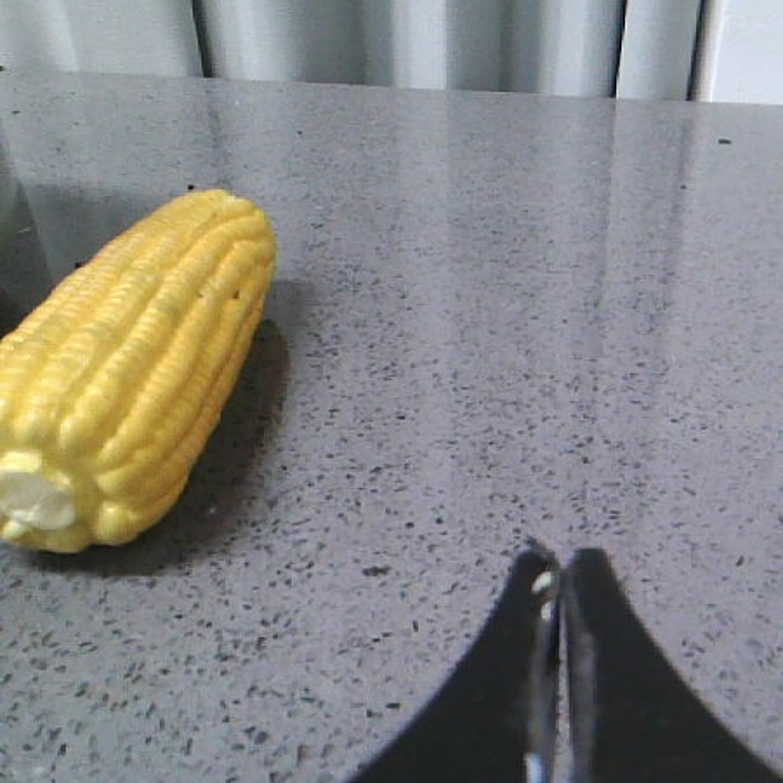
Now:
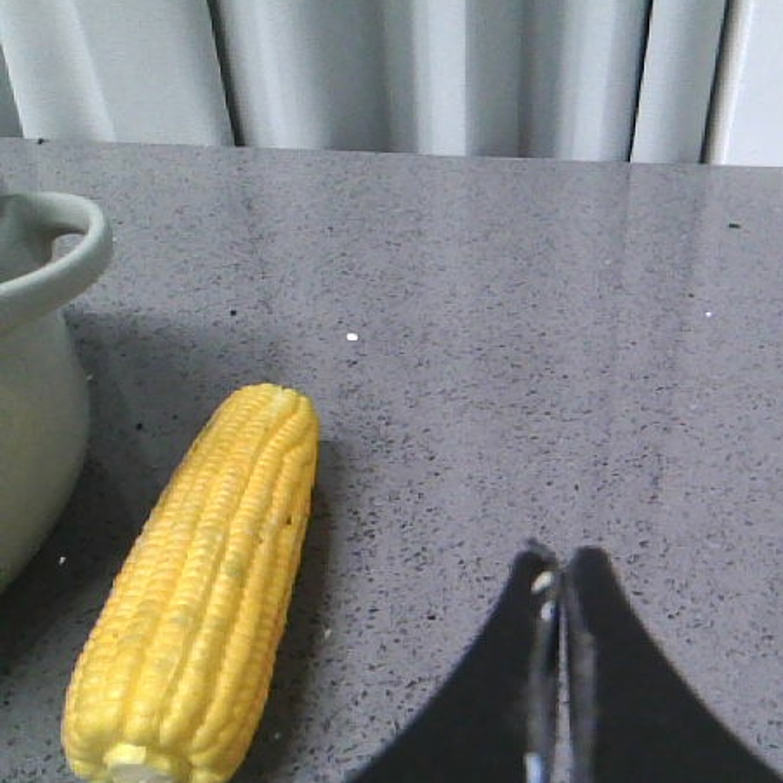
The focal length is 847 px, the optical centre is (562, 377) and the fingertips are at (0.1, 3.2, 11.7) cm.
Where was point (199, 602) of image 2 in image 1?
[120, 324]
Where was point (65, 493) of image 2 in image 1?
out of view
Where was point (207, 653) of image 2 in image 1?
[125, 366]
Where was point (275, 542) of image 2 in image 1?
[218, 305]
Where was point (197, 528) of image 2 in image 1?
[124, 271]
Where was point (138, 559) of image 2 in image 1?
[52, 294]
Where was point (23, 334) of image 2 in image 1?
out of view
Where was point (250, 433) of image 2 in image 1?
[196, 215]
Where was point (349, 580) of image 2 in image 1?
[307, 387]
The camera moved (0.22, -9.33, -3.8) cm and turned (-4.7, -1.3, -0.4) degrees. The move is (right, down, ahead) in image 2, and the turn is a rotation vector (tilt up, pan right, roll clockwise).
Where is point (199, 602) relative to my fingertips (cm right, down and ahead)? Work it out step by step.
In image 1: (120, 324)
Lens distortion: small
Without the rotation = (120, 324) rotated by (4.7, 1.3, 0.4) degrees = (141, 252)
Disparity in y = 252 - 602 = -350 px
Pixels from centre = 252 - 377 = -125 px
Depth = (focal length * move down - pixels from centre * move ahead) / disparity = (847 * (-9.33) - (-125) * (-3.8)) / (-350) = (-7902.51 - 475) / (-350) = -8377.51 / (-350) = 23.9 cm
Right of the camera ≈ -10.1 cm
Down from the camera ≈ 6.3 cm
Offset = (right, down, depth) - fingertips = (-10.1, 6.3, 23.9) - (0.1, 3.2, 11.7) = (-10.2, 3.1, 12.2) cm
If I closed now, would that point be between the fingertips? no
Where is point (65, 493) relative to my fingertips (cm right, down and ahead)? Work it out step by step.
In image 1: out of view, so can't triangulate
Depth ≈ 28.8 cm
Right of the camera ≈ -16.7 cm
Down from the camera ≈ 3.9 cm
Offset = (right, down, depth) - fingertips = (-16.7, 3.9, 28.8) - (0.1, 3.2, 11.7) = (-16.8, 0.7, 17.1) cm
If I closed now, would that point be between the fingertips? no
